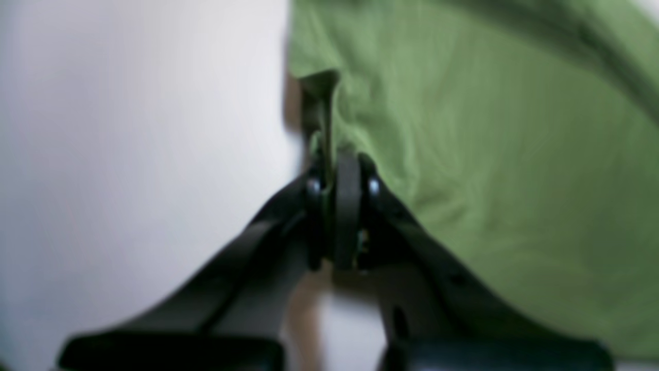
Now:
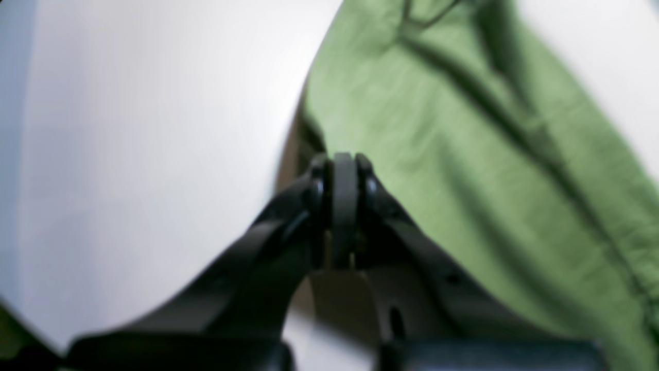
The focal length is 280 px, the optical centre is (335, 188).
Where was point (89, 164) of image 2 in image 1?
[67, 212]
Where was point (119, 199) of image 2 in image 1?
[101, 248]
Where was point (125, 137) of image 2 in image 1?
[104, 177]
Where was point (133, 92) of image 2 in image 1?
[109, 126]
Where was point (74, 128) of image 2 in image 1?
[48, 173]
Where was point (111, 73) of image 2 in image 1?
[85, 108]
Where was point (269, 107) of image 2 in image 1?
[261, 123]
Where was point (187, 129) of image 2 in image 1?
[170, 159]
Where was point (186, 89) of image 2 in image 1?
[166, 114]
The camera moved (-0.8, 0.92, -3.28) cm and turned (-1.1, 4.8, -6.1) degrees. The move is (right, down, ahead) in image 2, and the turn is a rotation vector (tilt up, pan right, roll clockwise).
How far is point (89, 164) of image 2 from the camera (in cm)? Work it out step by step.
In image 1: (67, 212)
Lens distortion: small
Without the rotation = (67, 212) rotated by (1.1, -4.8, 6.1) degrees = (17, 176)
Disparity in x = 17 - 89 = -72 px
Pixels from centre = 17 - 335 = -318 px
Depth = (focal length × move right - pixels from centre × move ahead) / disparity = (280 × (-0.8) - (-318) × (-3.28)) / (-72) = (-224 - 1043.04) / (-72) = -1267.04 / (-72) = 17.6 cm
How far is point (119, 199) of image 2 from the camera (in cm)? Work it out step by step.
In image 1: (101, 248)
Lens distortion: small
Without the rotation = (101, 248) rotated by (1.1, -4.8, 6.1) degrees = (54, 219)
Disparity in x = 54 - 119 = -65 px
Pixels from centre = 54 - 335 = -281 px
Depth = (focal length × move right - pixels from centre × move ahead) / disparity = (280 × (-0.8) - (-281) × (-3.28)) / (-65) = (-224 - 921.68) / (-65) = -1145.68 / (-65) = 17.6 cm
